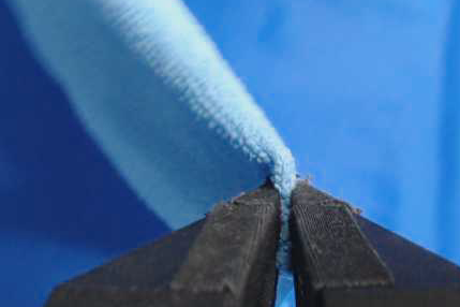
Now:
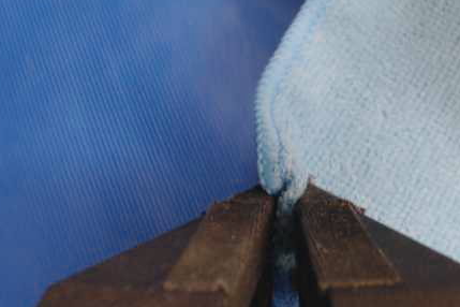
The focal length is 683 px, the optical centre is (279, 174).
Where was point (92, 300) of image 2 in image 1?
on the gripper
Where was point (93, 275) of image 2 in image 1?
on the gripper
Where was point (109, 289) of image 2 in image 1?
on the gripper
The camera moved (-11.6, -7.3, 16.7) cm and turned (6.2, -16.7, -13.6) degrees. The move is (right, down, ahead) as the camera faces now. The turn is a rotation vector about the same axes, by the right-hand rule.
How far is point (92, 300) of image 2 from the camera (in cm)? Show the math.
In image 1: it moves with the camera, so can't triangulate
Estimated depth ≈ 9.7 cm
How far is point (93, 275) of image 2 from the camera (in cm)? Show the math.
In image 1: it moves with the camera, so can't triangulate
Estimated depth ≈ 10.4 cm
